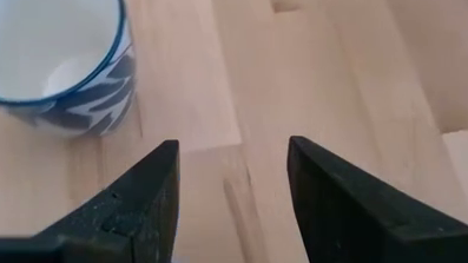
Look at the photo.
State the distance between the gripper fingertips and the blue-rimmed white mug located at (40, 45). 0.184 m in a straight line.
